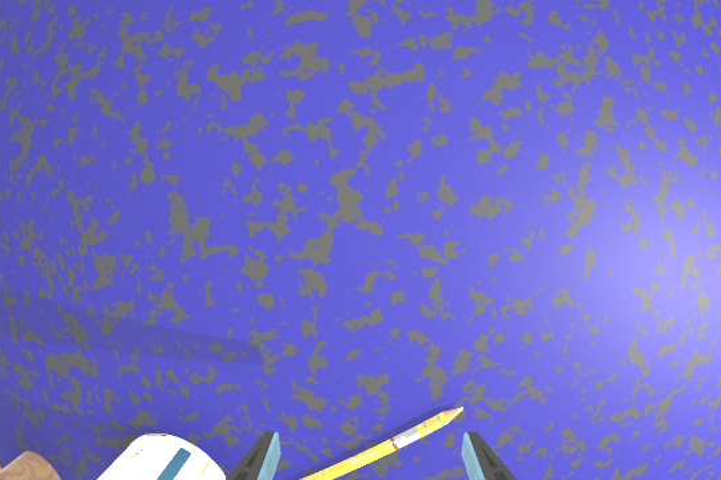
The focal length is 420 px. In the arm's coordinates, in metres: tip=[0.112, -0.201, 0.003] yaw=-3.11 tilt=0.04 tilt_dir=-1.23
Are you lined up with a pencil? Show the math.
Pencil: pixel (386, 447)
Going straight down, the gripper lands at: (372, 368)
Offset right in the image ≈ 0.007 m
Offset up in the image ≈ -0.043 m
Image right, in the arm's axes = (cos(yaw), sin(yaw)) = (cos(-3.11), sin(-3.11)) = (-1.000, -0.032)
Image up, in the arm's axes = (-sin(yaw), cos(yaw)) = (0.032, -1.000)
Move = offset right × image right + offset up × image up = 0.007 × (-1.000, -0.032) + (-0.043) × (0.032, -1.000) = (-0.008, 0.043) m
Goal = tip + move = (0.112, -0.201) + (-0.008, 0.043) = (0.104, -0.158) m
Distance to move = √((-0.008)² + 0.043²) = 0.044 m
Lined up (within 0.02 m)? 0.044 ≥ 0.02, so no
